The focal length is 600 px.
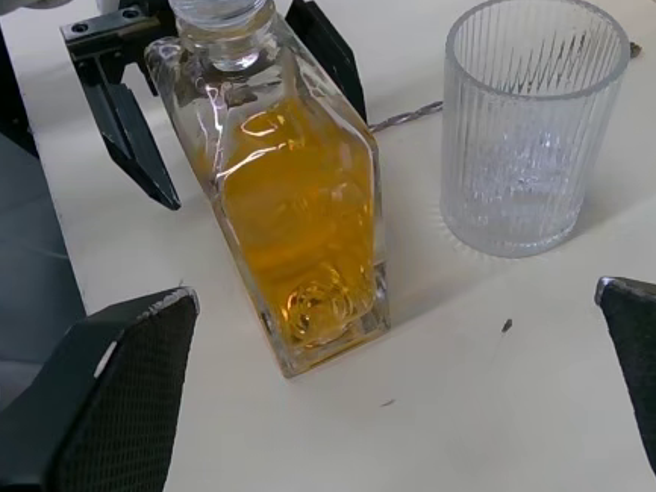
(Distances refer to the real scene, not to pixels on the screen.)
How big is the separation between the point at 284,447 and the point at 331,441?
0.018 meters

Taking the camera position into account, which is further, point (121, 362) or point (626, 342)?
point (626, 342)

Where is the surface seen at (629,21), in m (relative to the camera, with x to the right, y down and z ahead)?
(0.191, -0.142, 0.371)

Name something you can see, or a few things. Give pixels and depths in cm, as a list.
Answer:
- square bottle (290,205): 18.6 cm

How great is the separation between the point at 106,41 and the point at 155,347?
17.7 centimetres

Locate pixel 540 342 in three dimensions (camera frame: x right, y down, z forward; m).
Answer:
(0.089, 0.041, 0.246)

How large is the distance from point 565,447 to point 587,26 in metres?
0.166

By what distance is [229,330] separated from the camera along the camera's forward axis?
0.265 metres

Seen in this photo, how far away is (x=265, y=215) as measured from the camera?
186 mm

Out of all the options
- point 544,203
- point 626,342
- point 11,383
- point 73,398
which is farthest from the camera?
point 11,383

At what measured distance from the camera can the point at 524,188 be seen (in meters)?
0.240

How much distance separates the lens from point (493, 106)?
0.705ft

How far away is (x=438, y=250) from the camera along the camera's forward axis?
28.3 cm

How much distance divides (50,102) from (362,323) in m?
0.260

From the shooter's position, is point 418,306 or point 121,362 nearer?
point 121,362

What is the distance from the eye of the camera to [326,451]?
8.97 inches

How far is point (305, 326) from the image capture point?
225 mm

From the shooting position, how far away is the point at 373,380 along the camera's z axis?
24.4cm
